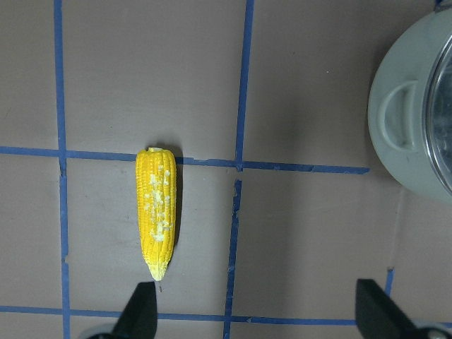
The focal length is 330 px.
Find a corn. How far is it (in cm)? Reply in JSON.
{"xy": [156, 164], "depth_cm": 40.0}
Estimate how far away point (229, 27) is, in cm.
41.7
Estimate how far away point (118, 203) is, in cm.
45.5
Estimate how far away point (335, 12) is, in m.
0.418
